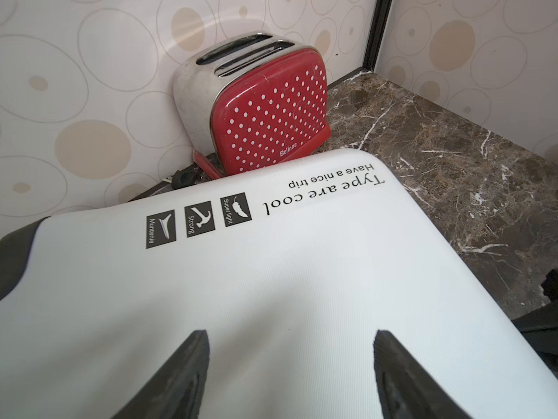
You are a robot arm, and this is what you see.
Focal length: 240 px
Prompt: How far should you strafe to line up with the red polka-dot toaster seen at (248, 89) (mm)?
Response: left 62

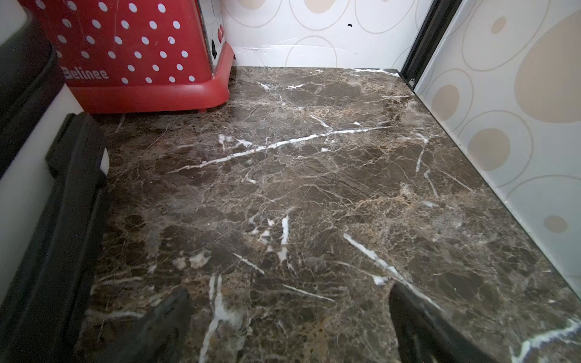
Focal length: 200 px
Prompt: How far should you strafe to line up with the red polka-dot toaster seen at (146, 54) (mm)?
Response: left 150

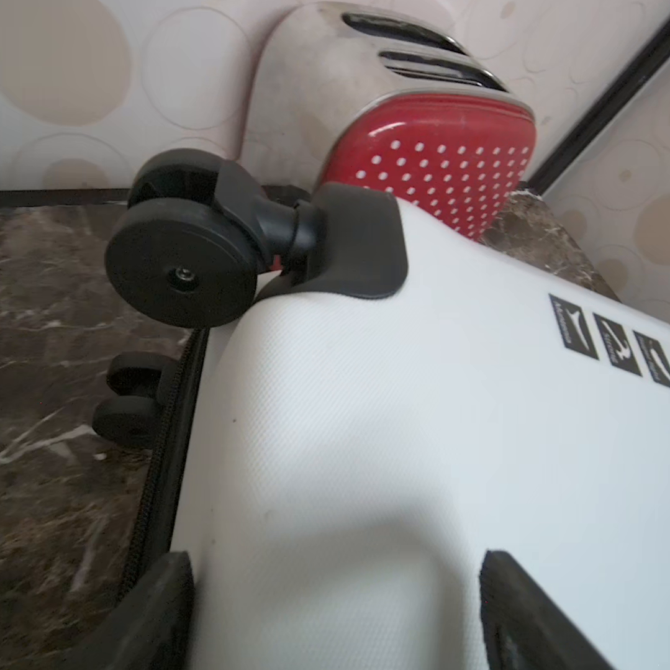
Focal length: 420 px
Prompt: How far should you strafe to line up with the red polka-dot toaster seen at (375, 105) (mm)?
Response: right 28

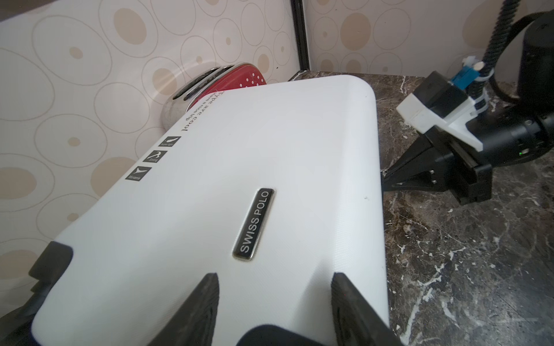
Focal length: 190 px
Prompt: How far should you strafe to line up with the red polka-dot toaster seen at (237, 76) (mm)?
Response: left 85

